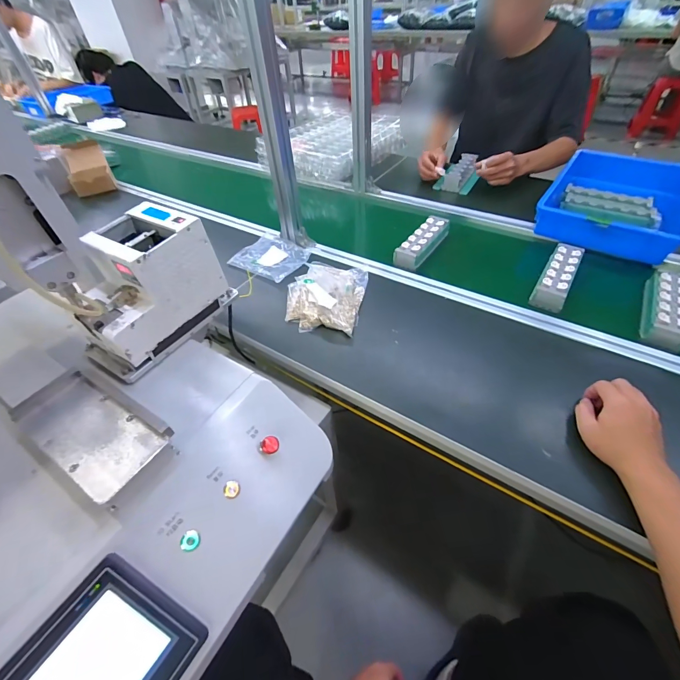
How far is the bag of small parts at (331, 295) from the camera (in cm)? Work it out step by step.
Opposite edges: (286, 297), (363, 297)
True size ~ 15.9 cm
Size in the image = 363 - 286 = 77 px
Focal length ~ 340 px
Distance = focal length * true size / size in the image = 340 * 15.9 / 77 = 70.2 cm
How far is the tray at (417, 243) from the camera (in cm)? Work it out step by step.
Opposite edges: (397, 267), (446, 219)
True size ~ 16.6 cm
Size in the image = sqrt((446 - 397)**2 + (267 - 219)**2) = 69 px
Distance = focal length * true size / size in the image = 340 * 16.6 / 69 = 81.8 cm
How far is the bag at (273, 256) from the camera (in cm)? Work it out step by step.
Opposite edges: (227, 263), (310, 253)
True size ~ 20.2 cm
Size in the image = sqrt((310 - 227)**2 + (263 - 253)**2) = 84 px
Distance = focal length * true size / size in the image = 340 * 20.2 / 84 = 81.8 cm
